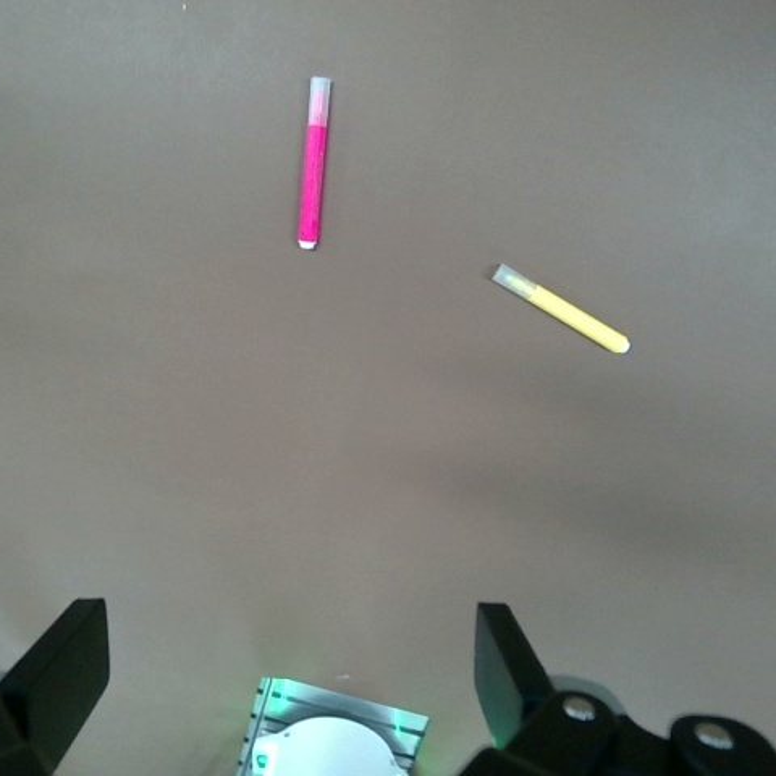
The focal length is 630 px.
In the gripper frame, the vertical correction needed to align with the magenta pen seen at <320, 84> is 26.0 centimeters up.
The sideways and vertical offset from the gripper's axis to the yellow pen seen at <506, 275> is 15.5 centimeters to the right and 11.4 centimeters up.
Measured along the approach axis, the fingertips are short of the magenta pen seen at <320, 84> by 35.7 centimeters.
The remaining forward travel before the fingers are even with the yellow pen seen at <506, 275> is 37.8 centimeters.
